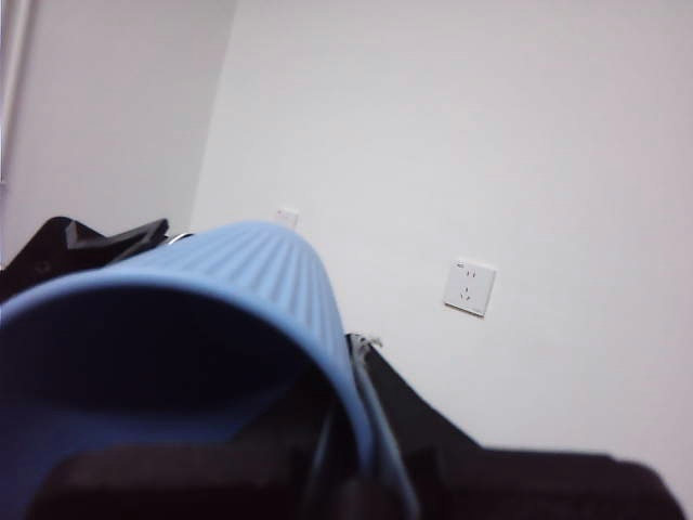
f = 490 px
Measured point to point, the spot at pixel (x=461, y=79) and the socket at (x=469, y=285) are 38.0 centimeters apart.
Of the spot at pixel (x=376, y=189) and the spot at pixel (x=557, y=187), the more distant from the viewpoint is the spot at pixel (x=376, y=189).
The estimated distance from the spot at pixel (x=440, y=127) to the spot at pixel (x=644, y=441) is 61.9 centimeters.
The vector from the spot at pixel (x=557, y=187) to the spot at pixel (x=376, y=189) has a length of 34.8 centimeters.
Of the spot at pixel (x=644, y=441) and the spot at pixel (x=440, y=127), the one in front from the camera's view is the spot at pixel (x=644, y=441).
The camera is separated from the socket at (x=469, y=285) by 90.1 centimeters.
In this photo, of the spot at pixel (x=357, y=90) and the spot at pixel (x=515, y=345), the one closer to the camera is the spot at pixel (x=515, y=345).
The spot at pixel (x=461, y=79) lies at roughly 90.3 centimeters from the camera.
